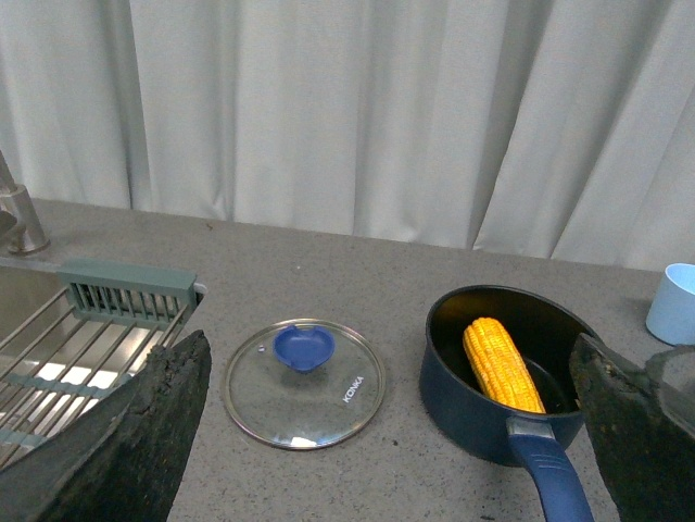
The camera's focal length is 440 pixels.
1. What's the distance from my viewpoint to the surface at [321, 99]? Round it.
24 inches.
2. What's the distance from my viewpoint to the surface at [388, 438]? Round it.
16 inches.
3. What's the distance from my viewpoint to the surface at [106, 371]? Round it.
21 inches.
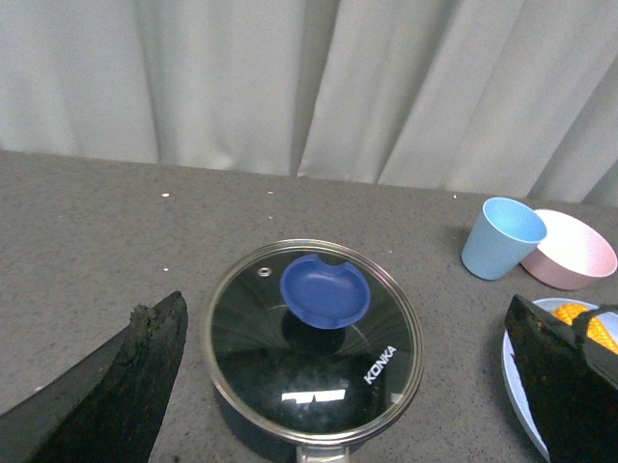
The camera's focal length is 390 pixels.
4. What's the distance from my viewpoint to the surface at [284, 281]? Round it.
10 inches.
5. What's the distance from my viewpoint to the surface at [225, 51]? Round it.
17 inches.
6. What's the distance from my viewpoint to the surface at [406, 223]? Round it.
21 inches.
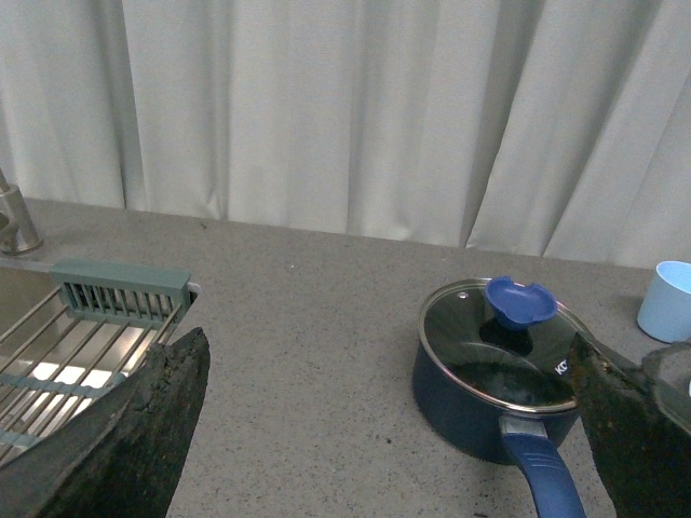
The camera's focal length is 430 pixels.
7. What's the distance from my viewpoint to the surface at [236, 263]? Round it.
25 inches.
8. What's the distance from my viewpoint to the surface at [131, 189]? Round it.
29 inches.
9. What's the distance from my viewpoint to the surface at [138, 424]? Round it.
3 inches.
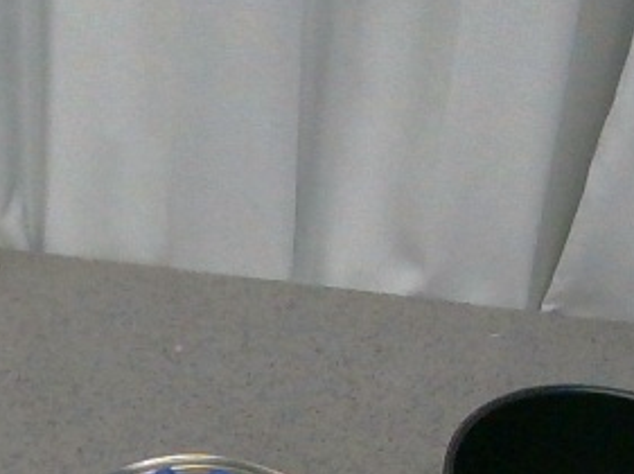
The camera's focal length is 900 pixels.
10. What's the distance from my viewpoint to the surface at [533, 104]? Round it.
25 inches.
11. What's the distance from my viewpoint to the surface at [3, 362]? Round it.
24 inches.
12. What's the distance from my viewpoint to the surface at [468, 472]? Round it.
17 inches.
